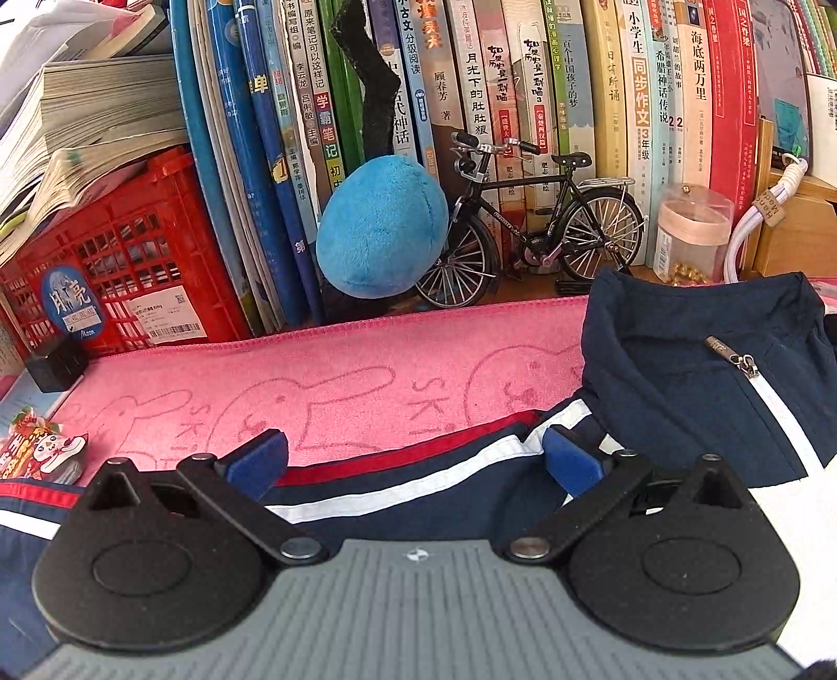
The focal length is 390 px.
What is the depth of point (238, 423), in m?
0.185
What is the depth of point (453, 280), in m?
0.235
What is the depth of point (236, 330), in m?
0.238
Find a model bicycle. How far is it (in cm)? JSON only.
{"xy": [594, 227], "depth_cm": 22.3}
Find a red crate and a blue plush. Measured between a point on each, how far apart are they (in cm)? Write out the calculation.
Red crate: pixel (146, 237), depth ≈ 19.9 cm
Blue plush: pixel (382, 232), depth ≈ 17.9 cm
Difference in the image plane ≈ 15.6 cm
Depth difference = 19.9 − 17.9 = 2.0 cm
Total distance = √(difference in the image plane² + depth difference²) = √(15.6² + 2.0²) = 15.7 cm
